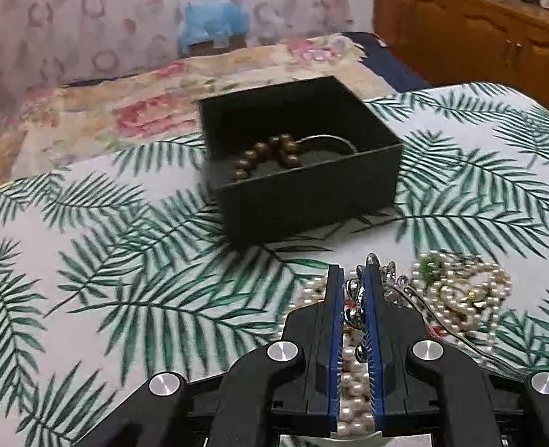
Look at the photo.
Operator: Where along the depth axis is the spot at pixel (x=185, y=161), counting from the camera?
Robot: 347 millimeters
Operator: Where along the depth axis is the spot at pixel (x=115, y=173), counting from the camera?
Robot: 344 millimeters
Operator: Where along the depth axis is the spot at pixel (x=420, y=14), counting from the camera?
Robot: 1614 millimeters
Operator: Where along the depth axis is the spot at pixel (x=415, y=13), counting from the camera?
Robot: 1657 millimeters
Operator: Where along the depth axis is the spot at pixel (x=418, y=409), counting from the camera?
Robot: 65 millimeters
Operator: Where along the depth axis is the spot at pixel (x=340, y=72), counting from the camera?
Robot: 1203 millimeters
